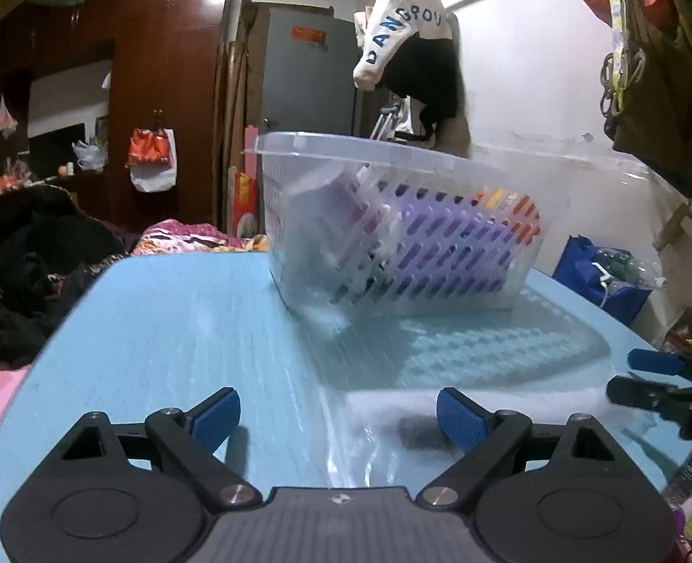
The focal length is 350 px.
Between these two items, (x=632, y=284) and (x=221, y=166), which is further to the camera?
(x=221, y=166)

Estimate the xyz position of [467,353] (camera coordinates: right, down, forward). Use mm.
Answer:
(88, 50, 234)

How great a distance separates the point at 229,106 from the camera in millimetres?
2277

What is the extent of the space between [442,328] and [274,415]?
15.8cm

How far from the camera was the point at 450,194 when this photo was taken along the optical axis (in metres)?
0.233

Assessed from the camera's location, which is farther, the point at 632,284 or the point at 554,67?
the point at 554,67

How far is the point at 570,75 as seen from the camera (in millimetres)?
732

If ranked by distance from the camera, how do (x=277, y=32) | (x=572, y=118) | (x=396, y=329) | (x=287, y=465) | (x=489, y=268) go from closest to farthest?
(x=287, y=465), (x=396, y=329), (x=489, y=268), (x=572, y=118), (x=277, y=32)

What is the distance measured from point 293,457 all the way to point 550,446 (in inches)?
4.13

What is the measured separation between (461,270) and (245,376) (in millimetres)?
188

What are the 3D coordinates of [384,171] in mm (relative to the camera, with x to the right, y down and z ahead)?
(24, -69, 207)

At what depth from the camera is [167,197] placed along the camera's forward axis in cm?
211.3

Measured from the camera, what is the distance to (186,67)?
5.913ft

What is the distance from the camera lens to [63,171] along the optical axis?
1834mm

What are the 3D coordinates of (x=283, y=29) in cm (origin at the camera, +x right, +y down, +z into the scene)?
(-46.4, -198.3, 212.3)

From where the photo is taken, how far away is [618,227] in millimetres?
668

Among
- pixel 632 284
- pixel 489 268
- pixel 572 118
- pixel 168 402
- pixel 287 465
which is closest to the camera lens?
pixel 287 465

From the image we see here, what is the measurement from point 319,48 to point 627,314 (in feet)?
8.827

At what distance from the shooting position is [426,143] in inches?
57.54

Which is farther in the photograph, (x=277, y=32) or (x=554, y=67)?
(x=277, y=32)

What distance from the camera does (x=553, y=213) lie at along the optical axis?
279 mm

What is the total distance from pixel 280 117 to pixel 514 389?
105.11 inches

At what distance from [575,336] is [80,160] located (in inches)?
112.21
